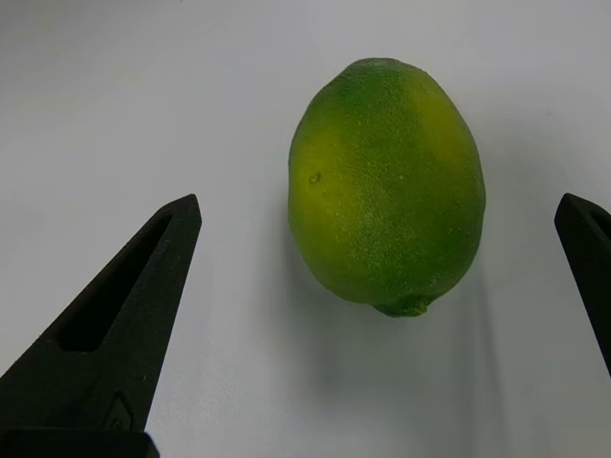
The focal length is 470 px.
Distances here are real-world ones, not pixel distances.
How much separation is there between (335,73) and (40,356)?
0.573 ft

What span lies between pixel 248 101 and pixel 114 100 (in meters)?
0.061

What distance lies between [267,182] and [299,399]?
0.290 ft

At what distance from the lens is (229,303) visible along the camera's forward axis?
0.188m

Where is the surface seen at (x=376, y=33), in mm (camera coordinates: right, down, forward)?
(34, -92, 216)

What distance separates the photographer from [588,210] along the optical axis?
0.105 m

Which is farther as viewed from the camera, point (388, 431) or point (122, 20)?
point (122, 20)

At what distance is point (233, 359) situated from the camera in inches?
7.18

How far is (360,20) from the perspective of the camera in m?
0.219

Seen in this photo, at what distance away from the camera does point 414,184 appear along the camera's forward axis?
0.405 feet

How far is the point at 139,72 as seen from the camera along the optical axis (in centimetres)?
21.8

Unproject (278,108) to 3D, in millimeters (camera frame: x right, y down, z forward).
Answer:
(-12, -54, 209)

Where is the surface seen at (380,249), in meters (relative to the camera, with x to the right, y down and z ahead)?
(0.020, 0.005, 0.125)

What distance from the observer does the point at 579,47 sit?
0.679ft

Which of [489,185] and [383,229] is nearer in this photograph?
[383,229]

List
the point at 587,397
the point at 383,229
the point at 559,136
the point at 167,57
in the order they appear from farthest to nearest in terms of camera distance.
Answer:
the point at 167,57 → the point at 559,136 → the point at 587,397 → the point at 383,229

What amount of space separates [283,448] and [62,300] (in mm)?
104

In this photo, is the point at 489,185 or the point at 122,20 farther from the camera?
the point at 122,20

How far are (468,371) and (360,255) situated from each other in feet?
0.270

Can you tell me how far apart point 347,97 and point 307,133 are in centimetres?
1.6

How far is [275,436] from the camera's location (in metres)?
0.174

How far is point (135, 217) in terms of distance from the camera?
0.199m

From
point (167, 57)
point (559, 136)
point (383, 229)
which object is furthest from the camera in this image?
point (167, 57)
